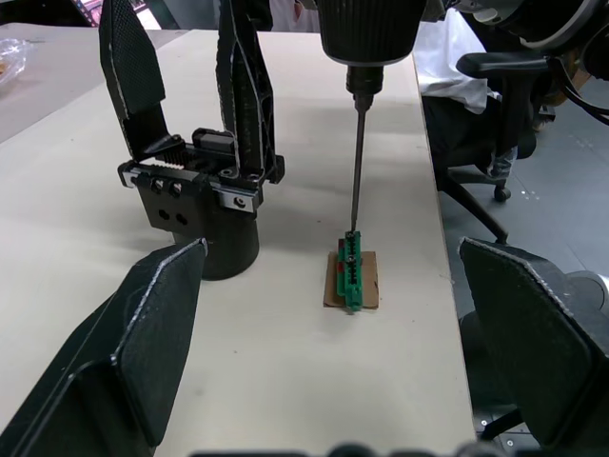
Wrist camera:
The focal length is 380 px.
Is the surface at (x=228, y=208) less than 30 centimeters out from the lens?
yes
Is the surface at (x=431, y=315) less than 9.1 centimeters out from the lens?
no
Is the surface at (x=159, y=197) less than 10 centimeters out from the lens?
no
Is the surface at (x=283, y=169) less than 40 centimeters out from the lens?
yes
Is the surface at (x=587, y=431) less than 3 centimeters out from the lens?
no
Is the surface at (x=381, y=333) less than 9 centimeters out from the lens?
no
